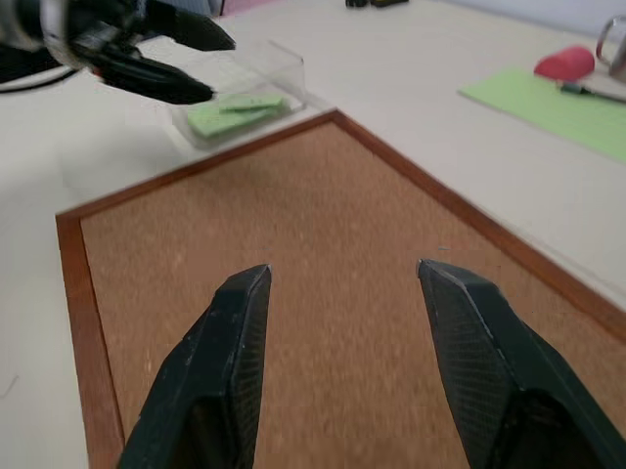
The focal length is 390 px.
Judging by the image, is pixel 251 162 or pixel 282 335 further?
pixel 251 162

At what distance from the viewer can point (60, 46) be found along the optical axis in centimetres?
26.0

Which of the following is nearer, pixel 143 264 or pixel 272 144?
pixel 143 264

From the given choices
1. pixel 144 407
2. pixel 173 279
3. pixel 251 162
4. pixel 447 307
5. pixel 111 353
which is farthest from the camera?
pixel 251 162

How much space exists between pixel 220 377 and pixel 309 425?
0.510 feet

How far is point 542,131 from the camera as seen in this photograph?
1.251ft

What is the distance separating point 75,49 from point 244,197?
15.6cm

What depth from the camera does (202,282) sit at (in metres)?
0.27

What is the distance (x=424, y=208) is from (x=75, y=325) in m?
0.26

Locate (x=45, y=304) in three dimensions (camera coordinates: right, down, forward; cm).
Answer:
(-18.6, 4.8, 27.1)

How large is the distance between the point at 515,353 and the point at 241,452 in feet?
0.16

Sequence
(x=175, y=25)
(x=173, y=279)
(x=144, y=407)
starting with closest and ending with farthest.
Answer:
(x=144, y=407) → (x=173, y=279) → (x=175, y=25)

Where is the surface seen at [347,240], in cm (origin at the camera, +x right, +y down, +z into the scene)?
(2.9, 0.3, 28.3)

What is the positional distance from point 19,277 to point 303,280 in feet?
0.71

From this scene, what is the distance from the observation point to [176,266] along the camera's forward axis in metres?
0.28

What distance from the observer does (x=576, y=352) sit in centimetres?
21.2

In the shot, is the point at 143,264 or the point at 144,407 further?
the point at 143,264

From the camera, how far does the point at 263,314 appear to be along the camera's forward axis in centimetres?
9.0

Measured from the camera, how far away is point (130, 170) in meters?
0.38

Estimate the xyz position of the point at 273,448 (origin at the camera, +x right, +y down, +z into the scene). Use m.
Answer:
(-0.017, 0.105, 0.189)

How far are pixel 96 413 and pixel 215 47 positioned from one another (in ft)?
0.95

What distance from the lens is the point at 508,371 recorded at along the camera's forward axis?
60 millimetres

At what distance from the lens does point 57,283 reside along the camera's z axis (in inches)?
11.13
